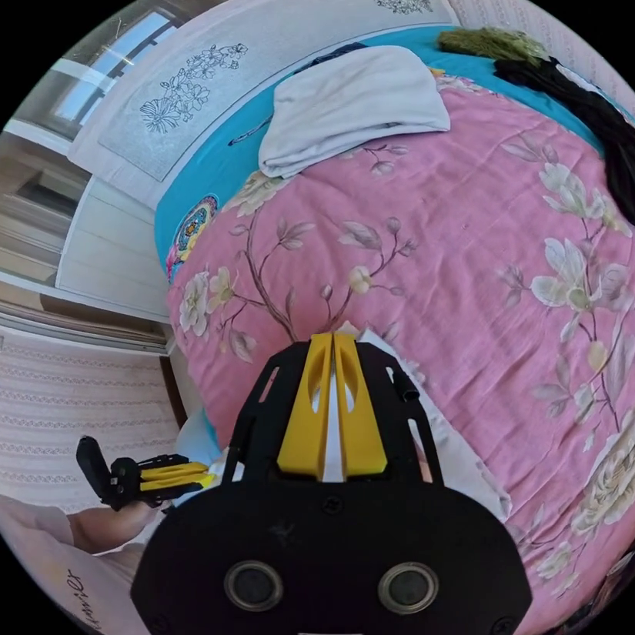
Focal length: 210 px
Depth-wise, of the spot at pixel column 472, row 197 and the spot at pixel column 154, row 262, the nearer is the spot at pixel column 472, row 197.
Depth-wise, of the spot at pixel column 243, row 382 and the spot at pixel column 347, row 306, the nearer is the spot at pixel column 347, row 306.
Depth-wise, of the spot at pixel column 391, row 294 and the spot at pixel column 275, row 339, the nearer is the spot at pixel column 391, row 294.
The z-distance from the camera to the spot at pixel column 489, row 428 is 13.4 cm.
